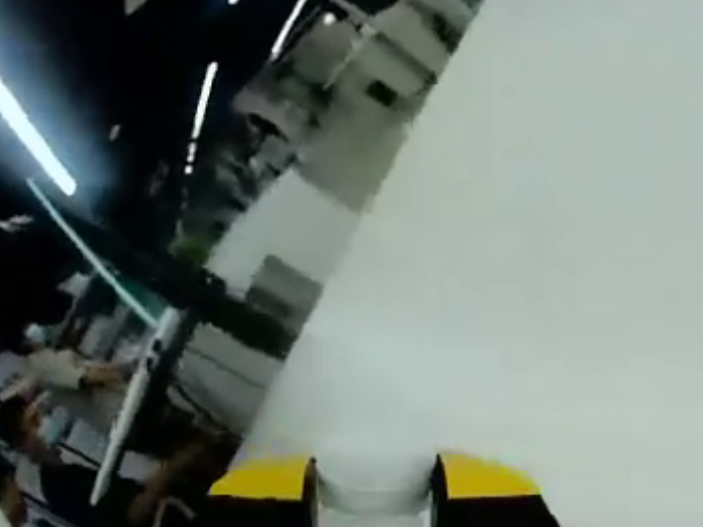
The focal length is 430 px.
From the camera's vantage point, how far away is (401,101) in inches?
167.34

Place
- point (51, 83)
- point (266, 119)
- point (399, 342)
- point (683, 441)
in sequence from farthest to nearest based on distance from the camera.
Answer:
point (266, 119), point (51, 83), point (399, 342), point (683, 441)

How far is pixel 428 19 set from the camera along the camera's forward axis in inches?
115.32

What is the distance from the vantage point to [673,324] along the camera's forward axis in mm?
141

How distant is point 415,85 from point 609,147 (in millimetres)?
3929

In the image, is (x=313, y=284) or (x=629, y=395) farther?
(x=313, y=284)

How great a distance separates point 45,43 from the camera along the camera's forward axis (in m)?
2.17

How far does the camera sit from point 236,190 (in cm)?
496.6

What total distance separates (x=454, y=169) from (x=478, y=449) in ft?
0.96

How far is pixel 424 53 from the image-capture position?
3115mm

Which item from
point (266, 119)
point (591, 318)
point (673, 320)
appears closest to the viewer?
point (673, 320)

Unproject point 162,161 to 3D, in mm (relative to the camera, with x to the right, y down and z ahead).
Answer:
(-2283, -1223, 4681)

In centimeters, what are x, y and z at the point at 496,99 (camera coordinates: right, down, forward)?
(15.7, -17.9, 42.1)

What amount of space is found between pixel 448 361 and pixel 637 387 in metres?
0.14

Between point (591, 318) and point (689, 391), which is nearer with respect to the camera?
point (689, 391)

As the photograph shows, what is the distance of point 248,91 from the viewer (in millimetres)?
4803

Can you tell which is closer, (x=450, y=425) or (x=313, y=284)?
(x=450, y=425)

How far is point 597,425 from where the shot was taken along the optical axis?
0.15m

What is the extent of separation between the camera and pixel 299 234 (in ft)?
6.19

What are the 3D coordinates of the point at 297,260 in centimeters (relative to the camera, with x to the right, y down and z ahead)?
(-23.8, -1.4, 186.3)

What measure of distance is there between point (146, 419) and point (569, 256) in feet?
1.58

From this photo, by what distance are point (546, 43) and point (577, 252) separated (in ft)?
0.99

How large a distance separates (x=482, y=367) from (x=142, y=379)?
37.1 centimetres
